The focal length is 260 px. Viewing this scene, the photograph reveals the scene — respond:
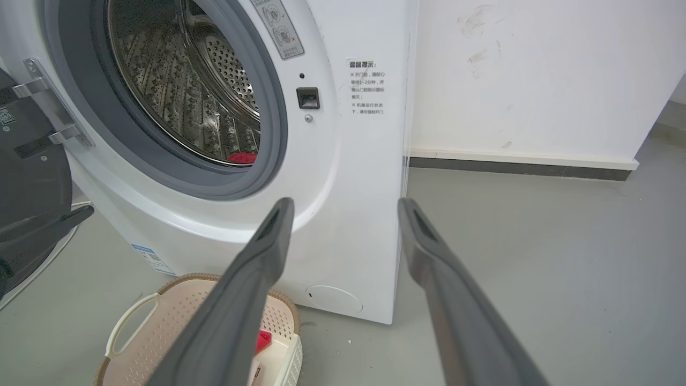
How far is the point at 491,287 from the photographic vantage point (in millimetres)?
585

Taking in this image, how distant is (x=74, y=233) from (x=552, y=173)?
1.604 meters

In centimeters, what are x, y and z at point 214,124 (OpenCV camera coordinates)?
(-33.2, -17.0, 68.7)

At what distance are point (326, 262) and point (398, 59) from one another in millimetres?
316

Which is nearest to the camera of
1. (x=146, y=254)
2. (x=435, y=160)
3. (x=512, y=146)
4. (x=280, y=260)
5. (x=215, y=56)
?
(x=280, y=260)

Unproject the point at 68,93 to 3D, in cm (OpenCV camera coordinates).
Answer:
(-38.9, -13.7, 35.6)

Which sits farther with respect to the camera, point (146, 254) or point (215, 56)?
point (215, 56)

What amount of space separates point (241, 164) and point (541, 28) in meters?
0.774

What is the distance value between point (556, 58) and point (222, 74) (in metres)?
0.887

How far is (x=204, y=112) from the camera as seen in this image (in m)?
0.681

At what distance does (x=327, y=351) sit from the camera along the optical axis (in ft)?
1.695

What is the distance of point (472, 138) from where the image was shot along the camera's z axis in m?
0.840

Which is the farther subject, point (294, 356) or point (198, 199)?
point (198, 199)

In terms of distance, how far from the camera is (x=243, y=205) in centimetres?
41.8

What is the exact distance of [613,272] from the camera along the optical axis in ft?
1.884

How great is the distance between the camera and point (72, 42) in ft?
1.064

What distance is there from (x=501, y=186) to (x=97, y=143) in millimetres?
1008

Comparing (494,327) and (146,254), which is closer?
(494,327)

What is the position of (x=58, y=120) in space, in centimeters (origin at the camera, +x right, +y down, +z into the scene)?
(-44.3, -10.7, 39.0)

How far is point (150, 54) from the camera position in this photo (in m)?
0.570

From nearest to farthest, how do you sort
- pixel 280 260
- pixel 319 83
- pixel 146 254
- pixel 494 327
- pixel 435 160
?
pixel 494 327
pixel 280 260
pixel 319 83
pixel 146 254
pixel 435 160

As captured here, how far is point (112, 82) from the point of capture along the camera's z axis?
406 millimetres

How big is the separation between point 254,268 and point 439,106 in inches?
33.51
